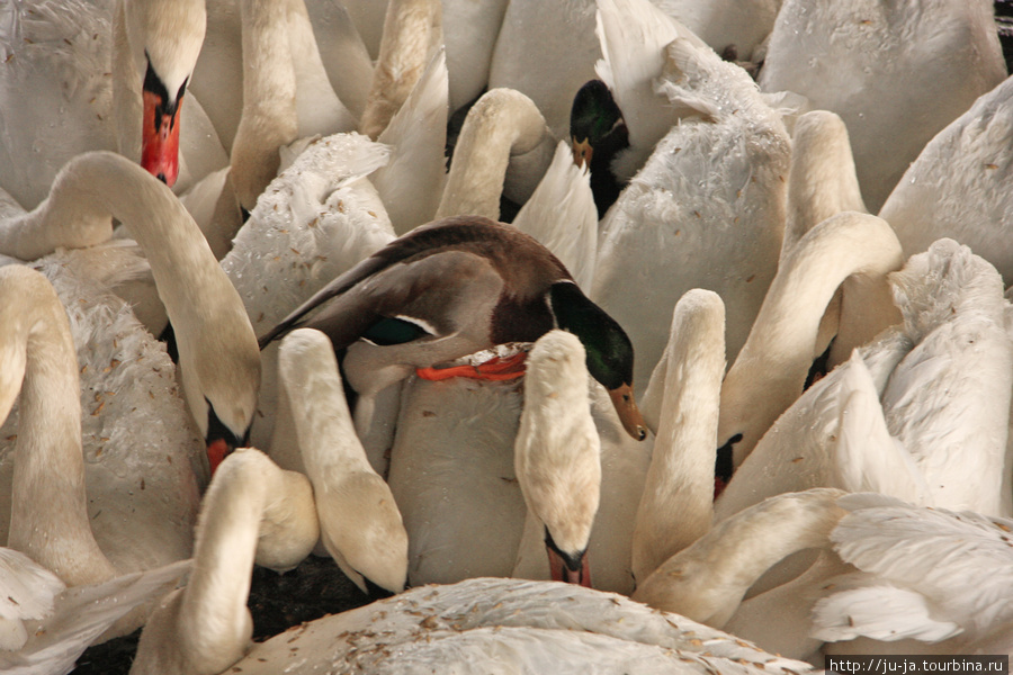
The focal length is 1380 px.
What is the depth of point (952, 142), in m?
1.853
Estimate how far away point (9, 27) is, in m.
2.000
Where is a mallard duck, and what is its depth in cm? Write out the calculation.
Pixel: (463, 307)
Opposite edges: (274, 327), (618, 324)
Span in the image = sqrt((618 - 274)^2 + (327 - 324)^2) = 344 px
True span: about 41.0 cm
Distance = focal length * true span / span in the image = 1380 * 41.0 / 344 = 164.5 cm
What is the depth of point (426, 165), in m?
2.026
